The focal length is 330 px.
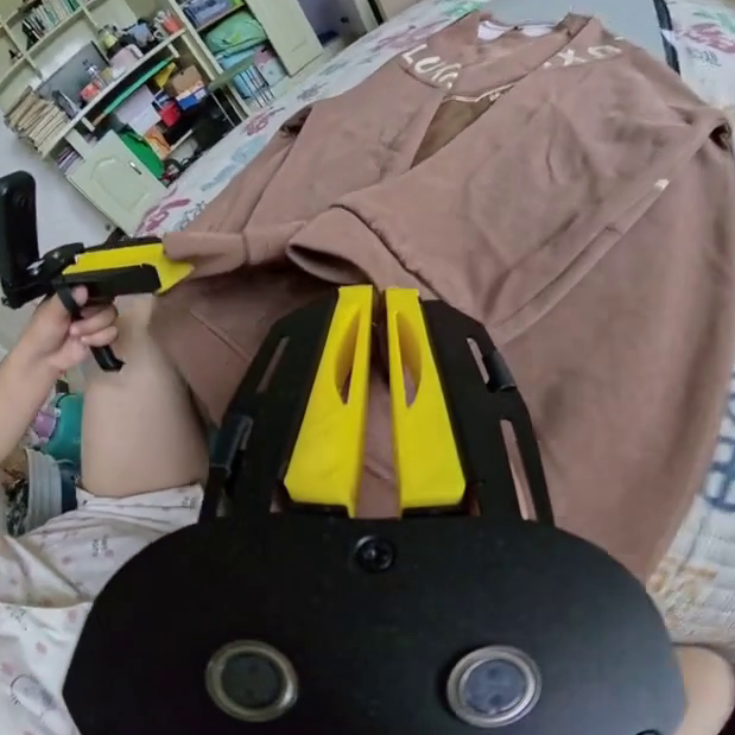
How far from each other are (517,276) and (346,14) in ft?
12.655

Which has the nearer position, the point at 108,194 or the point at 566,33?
the point at 566,33

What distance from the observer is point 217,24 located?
163.6 centimetres

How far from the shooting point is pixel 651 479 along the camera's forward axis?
0.167m

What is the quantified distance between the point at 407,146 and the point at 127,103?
311.2 centimetres

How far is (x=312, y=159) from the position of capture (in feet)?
1.519

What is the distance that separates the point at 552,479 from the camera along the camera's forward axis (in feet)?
0.636

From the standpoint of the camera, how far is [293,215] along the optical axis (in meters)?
0.411

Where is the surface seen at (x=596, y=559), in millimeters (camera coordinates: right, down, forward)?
(39, 36, 47)

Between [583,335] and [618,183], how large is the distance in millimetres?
171

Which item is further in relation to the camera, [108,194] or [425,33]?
[108,194]

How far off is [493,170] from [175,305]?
1.539 feet

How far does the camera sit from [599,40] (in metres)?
0.298

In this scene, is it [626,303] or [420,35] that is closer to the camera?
[626,303]

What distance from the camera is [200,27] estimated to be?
5.166ft

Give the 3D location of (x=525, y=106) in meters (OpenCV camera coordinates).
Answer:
(0.209, -0.330, 0.313)

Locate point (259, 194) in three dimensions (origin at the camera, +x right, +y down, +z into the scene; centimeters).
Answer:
(-18.6, -28.1, 48.9)

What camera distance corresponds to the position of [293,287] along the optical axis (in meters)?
0.347

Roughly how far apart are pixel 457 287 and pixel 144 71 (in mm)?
3277

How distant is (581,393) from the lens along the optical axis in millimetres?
204

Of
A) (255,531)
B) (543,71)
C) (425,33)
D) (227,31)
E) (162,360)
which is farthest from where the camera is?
(227,31)

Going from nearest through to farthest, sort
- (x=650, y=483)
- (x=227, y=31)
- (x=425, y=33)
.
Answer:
(x=650, y=483) → (x=425, y=33) → (x=227, y=31)

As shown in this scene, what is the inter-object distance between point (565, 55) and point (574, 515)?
0.636m
